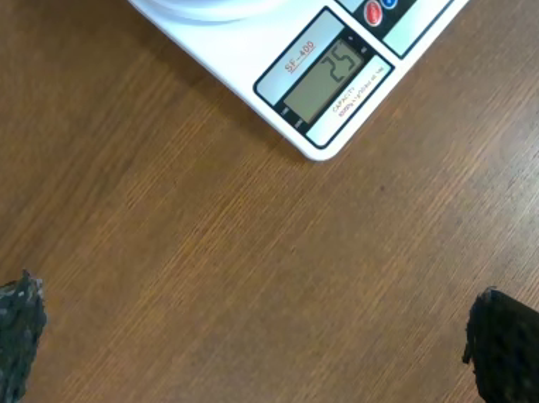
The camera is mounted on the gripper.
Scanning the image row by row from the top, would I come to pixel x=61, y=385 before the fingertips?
no
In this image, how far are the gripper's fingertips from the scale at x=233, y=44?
approximately 20.1 cm
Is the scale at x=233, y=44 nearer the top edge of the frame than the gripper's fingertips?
yes
